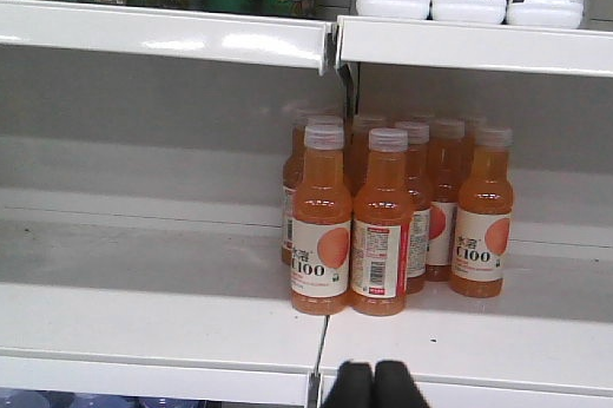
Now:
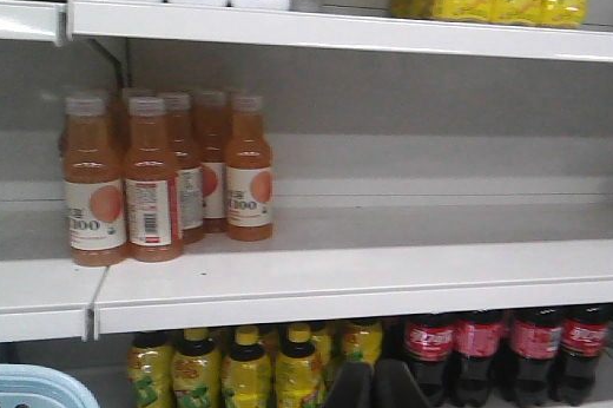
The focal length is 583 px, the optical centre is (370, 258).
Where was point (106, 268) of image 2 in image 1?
[326, 318]
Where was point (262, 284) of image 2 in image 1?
[503, 364]
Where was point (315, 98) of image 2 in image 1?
[562, 129]
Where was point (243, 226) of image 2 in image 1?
[470, 280]
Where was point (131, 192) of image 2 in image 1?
[360, 236]
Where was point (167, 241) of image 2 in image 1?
[392, 293]
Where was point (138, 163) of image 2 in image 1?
[372, 204]
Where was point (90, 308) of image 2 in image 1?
[313, 373]
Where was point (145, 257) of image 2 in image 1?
[366, 309]
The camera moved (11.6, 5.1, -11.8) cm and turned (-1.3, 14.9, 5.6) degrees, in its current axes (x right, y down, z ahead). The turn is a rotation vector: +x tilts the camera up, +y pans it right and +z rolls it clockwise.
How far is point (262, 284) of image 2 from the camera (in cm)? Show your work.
Match in image 1: (503, 364)
Lens distortion: small
Without the rotation = (503, 364) rotated by (1.3, -14.9, -5.6) degrees = (358, 342)
Disparity in x = 358 - 262 = 96 px
Pixels from centre = 358 - 370 = -12 px
Depth = (focal length · move right - pixels from centre · move ahead) / disparity = (583 · 11.6 - (-12) · (-11.8)) / 96 = (6762.8 - 141.6) / 96 = 6621.2 / 96 = 69.0 cm
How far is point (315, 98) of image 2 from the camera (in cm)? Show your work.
Match in image 1: (562, 129)
Lens distortion: small
Without the rotation = (562, 129) rotated by (1.3, -14.9, -5.6) degrees = (391, 111)
Disparity in x = 391 - 315 = 76 px
Pixels from centre = 391 - 370 = 21 px
Depth = (focal length · move right - pixels from centre · move ahead) / disparity = (583 · 11.6 - 21 · (-11.8)) / 76 = (6762.8 - (-247.8)) / 76 = 7010.6 / 76 = 92.2 cm
